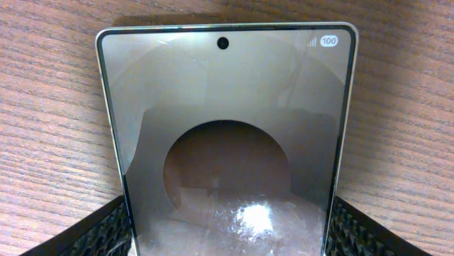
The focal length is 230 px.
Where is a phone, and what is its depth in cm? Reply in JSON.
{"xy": [228, 92], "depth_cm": 7.8}
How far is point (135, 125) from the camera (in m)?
0.08
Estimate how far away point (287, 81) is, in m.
0.08
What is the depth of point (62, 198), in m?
0.10
